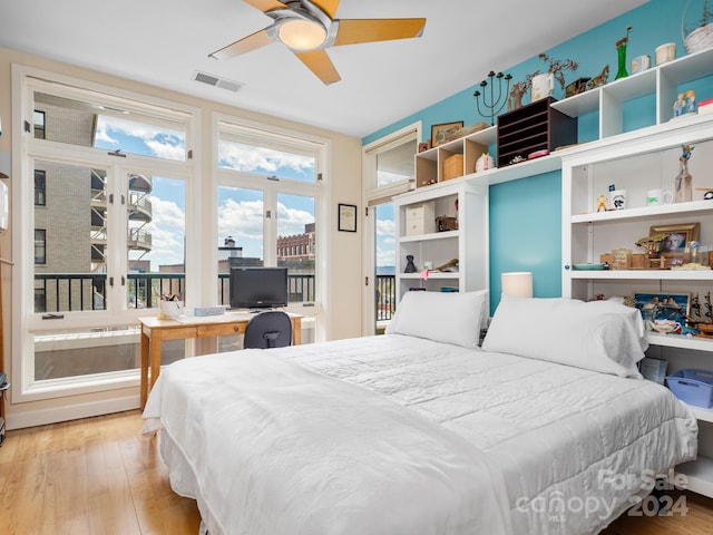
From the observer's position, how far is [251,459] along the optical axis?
44.4 inches

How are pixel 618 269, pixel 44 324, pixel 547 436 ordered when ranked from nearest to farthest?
pixel 547 436
pixel 618 269
pixel 44 324

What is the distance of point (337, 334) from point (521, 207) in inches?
97.1

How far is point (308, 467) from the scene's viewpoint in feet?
3.31

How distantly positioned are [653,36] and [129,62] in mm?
3658

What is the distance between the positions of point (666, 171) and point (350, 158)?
3158mm

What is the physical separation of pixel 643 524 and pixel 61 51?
183 inches

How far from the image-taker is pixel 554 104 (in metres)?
2.56

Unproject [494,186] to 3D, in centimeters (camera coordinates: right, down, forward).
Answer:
(119, -70, 332)

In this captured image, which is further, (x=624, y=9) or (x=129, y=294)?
(x=129, y=294)

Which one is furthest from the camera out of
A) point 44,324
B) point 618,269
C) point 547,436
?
point 44,324

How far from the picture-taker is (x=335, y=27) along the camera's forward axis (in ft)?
6.72

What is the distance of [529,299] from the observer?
8.11ft

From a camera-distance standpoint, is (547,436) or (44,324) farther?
(44,324)

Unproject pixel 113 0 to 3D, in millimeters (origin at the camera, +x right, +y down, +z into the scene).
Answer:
(-1470, -1612, 2326)

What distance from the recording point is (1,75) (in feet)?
9.38

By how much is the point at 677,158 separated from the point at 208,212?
361 cm

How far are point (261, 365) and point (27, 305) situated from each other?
2.37 meters

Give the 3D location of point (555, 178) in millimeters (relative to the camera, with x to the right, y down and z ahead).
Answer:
(1475, -657, 2855)

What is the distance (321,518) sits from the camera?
854 millimetres

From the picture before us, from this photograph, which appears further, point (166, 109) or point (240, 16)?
point (166, 109)

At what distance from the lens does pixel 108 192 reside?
11.0 feet

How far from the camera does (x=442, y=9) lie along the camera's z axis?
7.86ft
